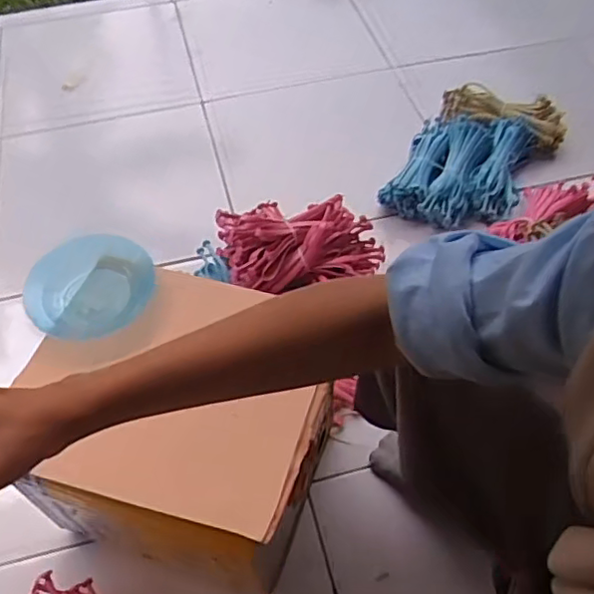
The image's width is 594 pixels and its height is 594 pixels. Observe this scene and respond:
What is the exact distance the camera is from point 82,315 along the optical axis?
625 mm

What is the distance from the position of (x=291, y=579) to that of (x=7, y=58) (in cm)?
129.4

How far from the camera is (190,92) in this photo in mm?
1592

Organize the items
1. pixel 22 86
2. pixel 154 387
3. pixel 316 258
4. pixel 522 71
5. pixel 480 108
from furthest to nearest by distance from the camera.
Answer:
pixel 22 86 > pixel 522 71 > pixel 480 108 > pixel 316 258 > pixel 154 387

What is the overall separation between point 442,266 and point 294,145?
1062mm

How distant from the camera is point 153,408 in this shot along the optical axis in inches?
14.70

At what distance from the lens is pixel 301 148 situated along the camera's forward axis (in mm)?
1367

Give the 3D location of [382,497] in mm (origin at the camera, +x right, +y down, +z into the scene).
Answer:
(103, 243, 756)

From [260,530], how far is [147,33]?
4.105 ft

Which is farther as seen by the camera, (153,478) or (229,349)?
(153,478)

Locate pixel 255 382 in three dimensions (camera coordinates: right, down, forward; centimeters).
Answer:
(-2.6, 5.3, 39.1)

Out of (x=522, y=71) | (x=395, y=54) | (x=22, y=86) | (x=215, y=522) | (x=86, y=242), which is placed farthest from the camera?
(x=395, y=54)

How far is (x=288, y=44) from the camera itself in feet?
5.05

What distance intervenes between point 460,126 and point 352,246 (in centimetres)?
28.9

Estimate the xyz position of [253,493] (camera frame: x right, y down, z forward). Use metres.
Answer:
(-0.036, 0.162, 0.515)

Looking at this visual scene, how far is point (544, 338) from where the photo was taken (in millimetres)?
305

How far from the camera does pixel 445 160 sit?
40.45 inches

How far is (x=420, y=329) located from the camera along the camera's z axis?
342mm

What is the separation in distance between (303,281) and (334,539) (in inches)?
13.82

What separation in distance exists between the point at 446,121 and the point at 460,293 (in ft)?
2.74

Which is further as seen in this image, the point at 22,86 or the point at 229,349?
the point at 22,86

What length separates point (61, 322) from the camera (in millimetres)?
608

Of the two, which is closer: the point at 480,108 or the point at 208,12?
the point at 480,108
